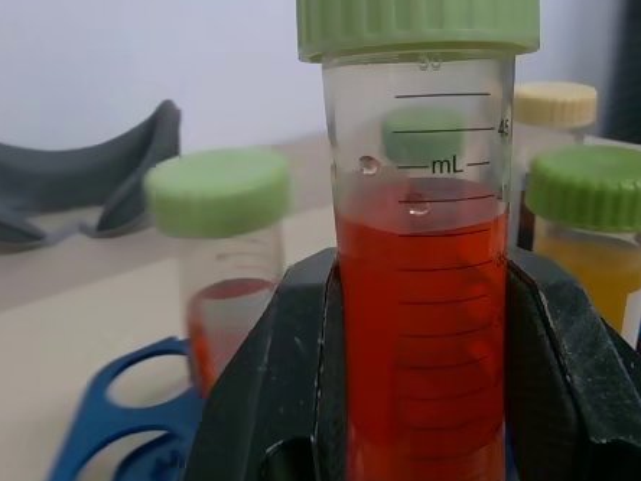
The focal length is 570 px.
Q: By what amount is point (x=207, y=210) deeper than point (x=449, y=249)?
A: 64 mm more distance.
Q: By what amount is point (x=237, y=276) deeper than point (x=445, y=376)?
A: 71 mm more distance.
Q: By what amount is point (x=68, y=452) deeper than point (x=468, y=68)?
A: 95 mm more distance.
